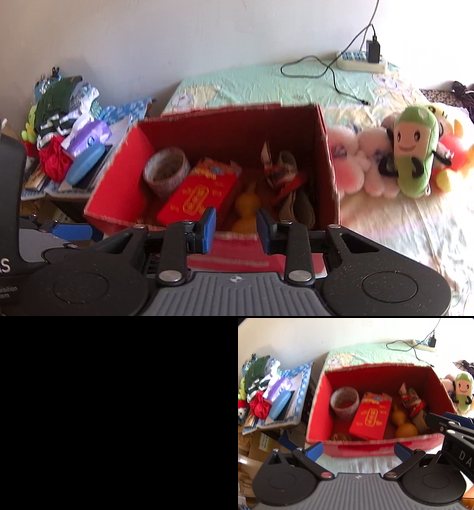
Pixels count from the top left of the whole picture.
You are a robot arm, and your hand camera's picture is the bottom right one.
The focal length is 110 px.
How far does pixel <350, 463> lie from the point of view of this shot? 235 mm
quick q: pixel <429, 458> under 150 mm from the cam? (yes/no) Yes
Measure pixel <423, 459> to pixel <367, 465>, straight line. 171 mm
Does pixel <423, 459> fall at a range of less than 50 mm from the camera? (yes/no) No
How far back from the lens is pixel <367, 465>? 229 mm
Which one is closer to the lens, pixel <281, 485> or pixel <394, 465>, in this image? Pixel <281, 485>
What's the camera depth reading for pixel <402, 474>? 62 mm
